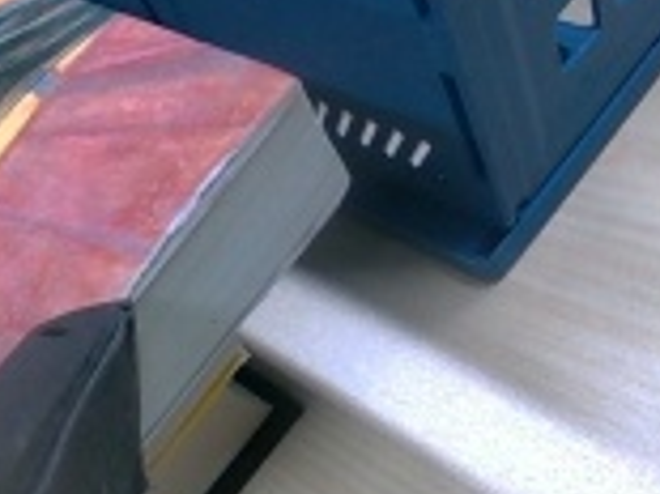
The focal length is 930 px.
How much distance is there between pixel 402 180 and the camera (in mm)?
179

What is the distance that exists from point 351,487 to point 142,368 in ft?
0.22

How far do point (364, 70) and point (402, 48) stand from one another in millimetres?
14

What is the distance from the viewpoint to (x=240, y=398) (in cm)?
17.6

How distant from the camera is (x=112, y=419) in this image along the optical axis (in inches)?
3.17

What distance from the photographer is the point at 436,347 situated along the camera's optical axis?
0.554ft

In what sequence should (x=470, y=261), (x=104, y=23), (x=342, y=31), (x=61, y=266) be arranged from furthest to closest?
(x=470, y=261) → (x=342, y=31) → (x=104, y=23) → (x=61, y=266)

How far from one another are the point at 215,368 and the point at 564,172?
8.6 centimetres

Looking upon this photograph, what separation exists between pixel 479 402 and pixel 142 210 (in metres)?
0.08

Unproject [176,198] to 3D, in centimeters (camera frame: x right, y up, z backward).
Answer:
(-1.7, 0.5, -10.5)

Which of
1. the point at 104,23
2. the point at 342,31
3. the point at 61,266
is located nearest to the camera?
the point at 61,266

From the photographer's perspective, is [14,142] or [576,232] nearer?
[14,142]

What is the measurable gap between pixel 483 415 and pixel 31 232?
8.3 centimetres

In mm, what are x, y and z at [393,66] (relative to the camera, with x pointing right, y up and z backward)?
(10, 28, -147)

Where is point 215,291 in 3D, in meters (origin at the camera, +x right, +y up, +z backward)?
(-0.014, -0.005, -0.110)

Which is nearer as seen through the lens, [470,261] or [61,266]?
[61,266]

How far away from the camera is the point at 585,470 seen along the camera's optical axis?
14.6 centimetres

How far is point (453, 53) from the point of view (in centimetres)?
13.4

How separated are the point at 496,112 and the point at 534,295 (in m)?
0.04

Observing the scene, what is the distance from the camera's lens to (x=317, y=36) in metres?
0.15

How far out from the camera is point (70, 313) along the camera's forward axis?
93mm

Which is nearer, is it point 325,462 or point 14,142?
point 14,142

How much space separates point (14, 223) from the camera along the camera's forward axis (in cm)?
11.5
